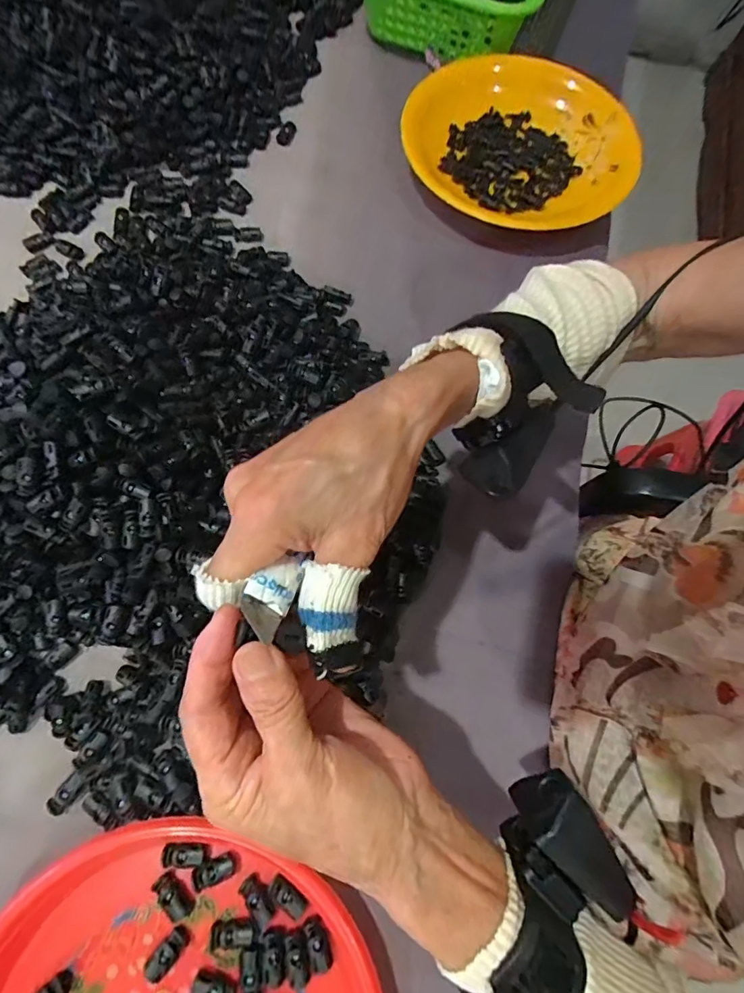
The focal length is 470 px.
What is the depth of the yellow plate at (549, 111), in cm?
49.7
